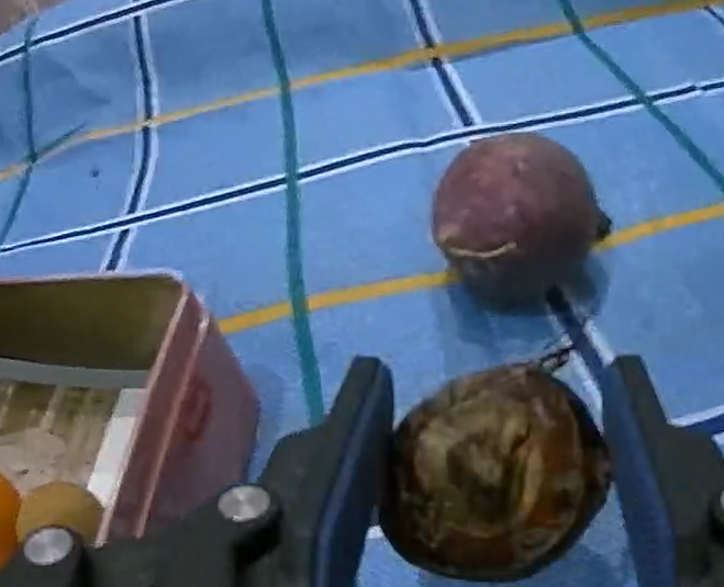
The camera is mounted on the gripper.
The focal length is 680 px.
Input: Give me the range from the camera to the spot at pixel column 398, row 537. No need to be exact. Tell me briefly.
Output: Depth: 11 centimeters.
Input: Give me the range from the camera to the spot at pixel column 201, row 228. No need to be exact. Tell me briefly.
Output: Depth: 27 centimeters.
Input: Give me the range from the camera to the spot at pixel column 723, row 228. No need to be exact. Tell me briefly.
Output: Depth: 20 centimeters.
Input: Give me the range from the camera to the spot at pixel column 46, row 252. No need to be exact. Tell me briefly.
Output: Depth: 28 centimeters.
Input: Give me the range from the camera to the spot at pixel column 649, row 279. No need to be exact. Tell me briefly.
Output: Depth: 19 centimeters.
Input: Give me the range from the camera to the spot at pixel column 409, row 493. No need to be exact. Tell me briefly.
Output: Depth: 11 centimeters.
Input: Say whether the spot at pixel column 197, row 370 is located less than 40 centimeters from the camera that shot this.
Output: yes
